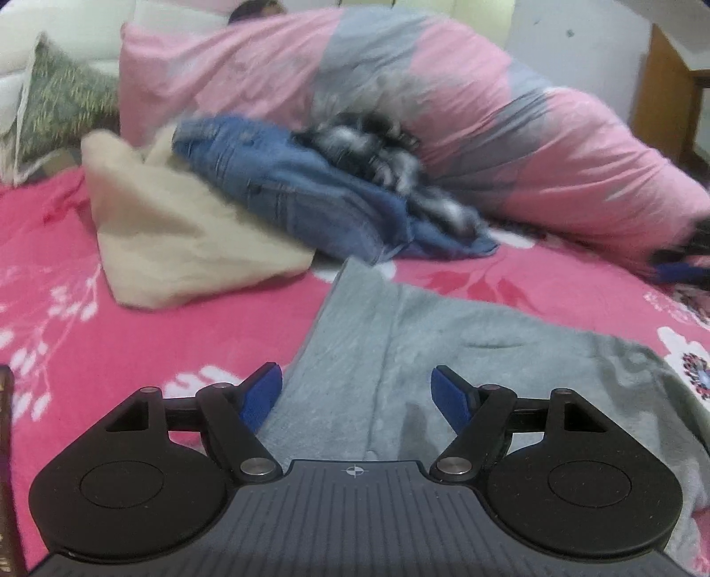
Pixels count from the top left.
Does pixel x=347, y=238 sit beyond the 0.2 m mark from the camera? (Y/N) Y.
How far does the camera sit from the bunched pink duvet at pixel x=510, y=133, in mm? About 414 mm.
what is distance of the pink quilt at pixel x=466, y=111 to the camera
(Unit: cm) About 41.0 cm.
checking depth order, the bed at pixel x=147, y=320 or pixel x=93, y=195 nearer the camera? The bed at pixel x=147, y=320.
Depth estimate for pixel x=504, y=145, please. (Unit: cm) About 42.7 cm.
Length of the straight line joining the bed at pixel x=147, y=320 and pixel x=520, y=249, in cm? About 49.5 cm.
